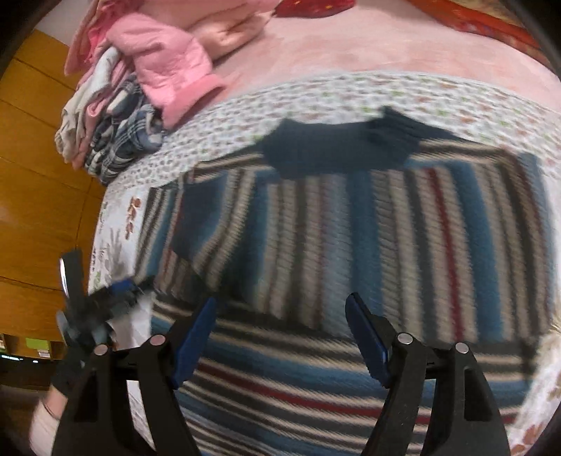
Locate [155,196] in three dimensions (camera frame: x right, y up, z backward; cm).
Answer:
(-23.4, 7.8, -34.9)

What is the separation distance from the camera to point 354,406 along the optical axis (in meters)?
0.142

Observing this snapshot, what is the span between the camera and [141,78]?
318 millimetres

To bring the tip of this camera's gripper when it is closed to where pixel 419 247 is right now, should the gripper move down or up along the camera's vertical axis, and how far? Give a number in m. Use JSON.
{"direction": "up", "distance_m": 0.029}

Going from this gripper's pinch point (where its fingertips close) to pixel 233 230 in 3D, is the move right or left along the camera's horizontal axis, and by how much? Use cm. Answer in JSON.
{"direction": "left", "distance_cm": 5.4}

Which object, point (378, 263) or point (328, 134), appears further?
point (328, 134)

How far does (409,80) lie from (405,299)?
0.945ft

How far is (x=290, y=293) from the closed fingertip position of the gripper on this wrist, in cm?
6.2

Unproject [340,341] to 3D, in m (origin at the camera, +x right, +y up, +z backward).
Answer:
(0.052, -0.087, -0.165)

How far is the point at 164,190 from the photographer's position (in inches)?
13.23

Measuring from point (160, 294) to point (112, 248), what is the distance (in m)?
0.281

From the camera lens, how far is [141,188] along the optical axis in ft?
1.304

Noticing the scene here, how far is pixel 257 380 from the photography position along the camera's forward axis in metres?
0.184

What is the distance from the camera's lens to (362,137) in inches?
7.90

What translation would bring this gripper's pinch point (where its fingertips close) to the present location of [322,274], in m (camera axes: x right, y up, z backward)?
(0.035, 0.005, -0.055)

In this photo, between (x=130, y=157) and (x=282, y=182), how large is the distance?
452 mm

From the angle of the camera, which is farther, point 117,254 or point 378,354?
point 117,254

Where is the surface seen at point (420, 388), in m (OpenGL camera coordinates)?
(0.043, -0.046, -0.043)

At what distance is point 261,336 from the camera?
195 millimetres

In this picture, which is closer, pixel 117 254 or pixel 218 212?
pixel 218 212

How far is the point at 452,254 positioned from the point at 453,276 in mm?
18

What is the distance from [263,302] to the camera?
20.1 centimetres

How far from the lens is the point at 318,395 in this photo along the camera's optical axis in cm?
15.8

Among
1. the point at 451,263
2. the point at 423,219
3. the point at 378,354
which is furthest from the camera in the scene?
the point at 423,219

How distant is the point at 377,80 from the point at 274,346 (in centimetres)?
35.9

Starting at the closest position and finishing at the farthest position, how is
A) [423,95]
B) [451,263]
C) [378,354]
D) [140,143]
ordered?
1. [378,354]
2. [451,263]
3. [423,95]
4. [140,143]

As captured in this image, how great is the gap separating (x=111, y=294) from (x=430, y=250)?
35.7 cm
